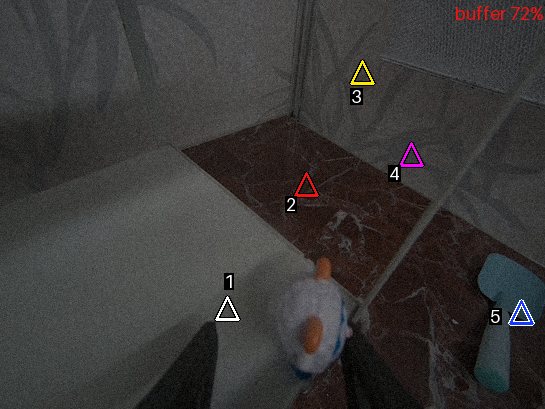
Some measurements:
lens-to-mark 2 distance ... 448 mm
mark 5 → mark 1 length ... 389 mm
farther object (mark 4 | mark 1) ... Mark 4
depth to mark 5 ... 284 mm
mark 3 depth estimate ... 520 mm
